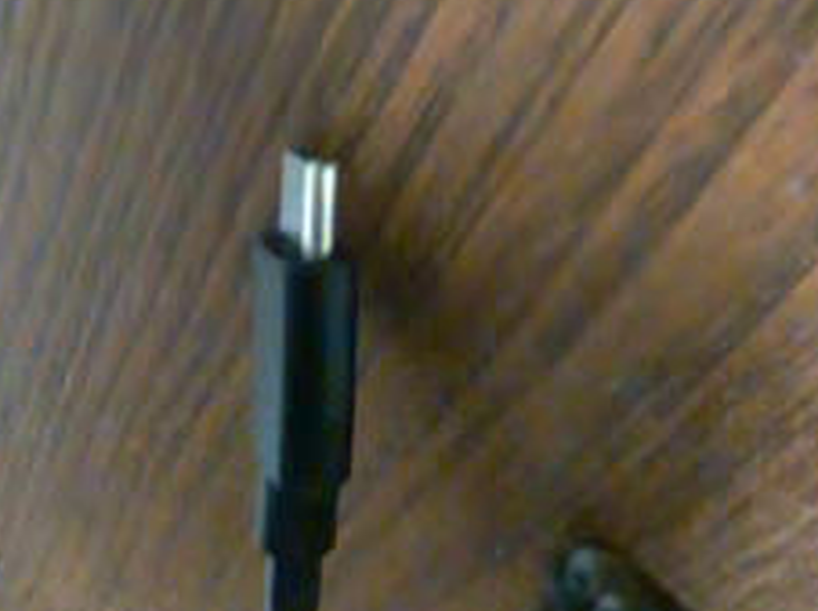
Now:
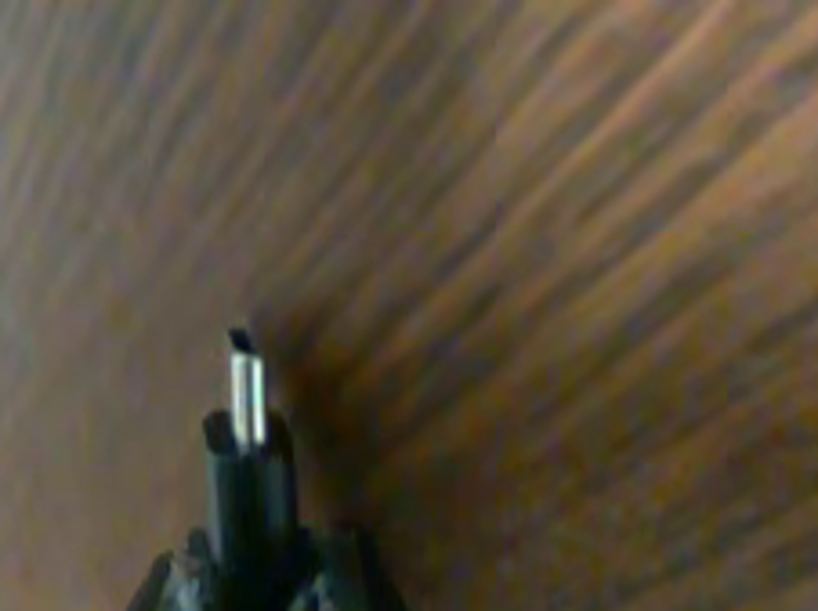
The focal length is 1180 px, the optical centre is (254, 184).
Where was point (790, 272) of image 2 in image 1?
[487, 96]
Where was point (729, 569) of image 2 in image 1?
[508, 355]
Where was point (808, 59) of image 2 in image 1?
out of view
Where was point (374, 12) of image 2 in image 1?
out of view
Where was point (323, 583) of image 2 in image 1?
on the gripper
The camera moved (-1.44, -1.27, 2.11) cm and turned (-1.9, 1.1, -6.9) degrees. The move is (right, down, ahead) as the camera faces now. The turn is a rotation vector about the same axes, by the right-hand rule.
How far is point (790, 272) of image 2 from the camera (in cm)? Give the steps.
In image 1: (487, 96)
Lens distortion: small
Without the rotation = (487, 96) rotated by (1.9, -1.1, 6.9) degrees = (475, 84)
Disparity in x = 475 - 790 = -315 px
Pixels from centre = 475 - 254 = 221 px
Depth = (focal length * move right - pixels from centre * move ahead) / disparity = (1180 * (-1.44) - 221 * 2.11) / (-315) = (-1699.2 - 466.31) / (-315) = -2165.51 / (-315) = 6.9 cm
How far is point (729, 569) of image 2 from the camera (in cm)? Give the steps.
In image 1: (508, 355)
Lens distortion: small
Without the rotation = (508, 355) rotated by (1.9, -1.1, 6.9) degrees = (464, 342)
Disparity in x = 464 - 729 = -265 px
Pixels from centre = 464 - 254 = 210 px
Depth = (focal length * move right - pixels from centre * move ahead) / disparity = (1180 * (-1.44) - 210 * 2.11) / (-265) = (-1699.2 - 443.1) / (-265) = -2142.3 / (-265) = 8.1 cm
